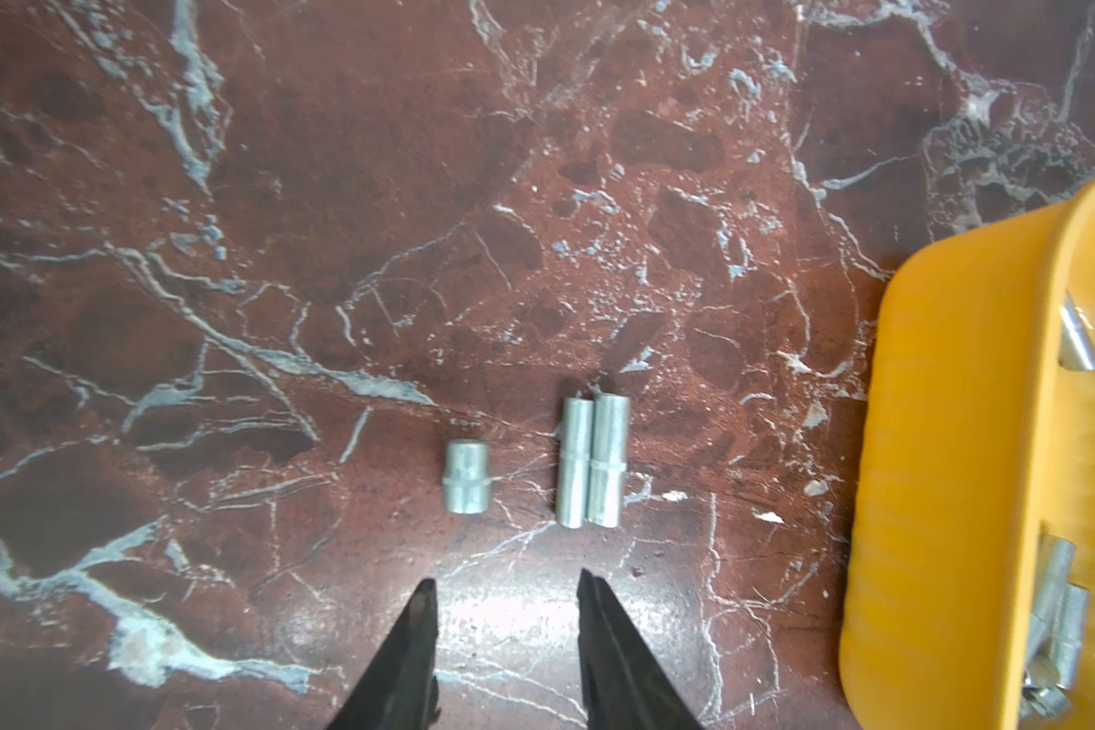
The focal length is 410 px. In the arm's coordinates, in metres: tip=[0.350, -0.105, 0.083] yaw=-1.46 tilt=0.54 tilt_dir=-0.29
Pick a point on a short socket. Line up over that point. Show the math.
Short socket: at (465, 477)
Going straight down, the gripper lands at: (478, 520)
Gap right in the picture ≈ -0.005 m
Gap up in the picture ≈ 0.014 m
Picture right, in the arm's axes = (cos(yaw), sin(yaw)) = (cos(-1.46), sin(-1.46)) = (0.111, -0.994)
Picture up, in the arm's axes = (-sin(yaw), cos(yaw)) = (0.994, 0.111)
Move = gap right × picture right + gap up × picture up = -0.005 × (0.111, -0.994) + 0.014 × (0.994, 0.111) = (0.013, 0.007) m
Goal = tip + move = (0.350, -0.105) + (0.013, 0.007) = (0.363, -0.098) m
Length of the move = √(0.013² + 0.007²) = 0.015 m
Lined up before the move (within 0.02 m)? 0.015 < 0.02, so yes
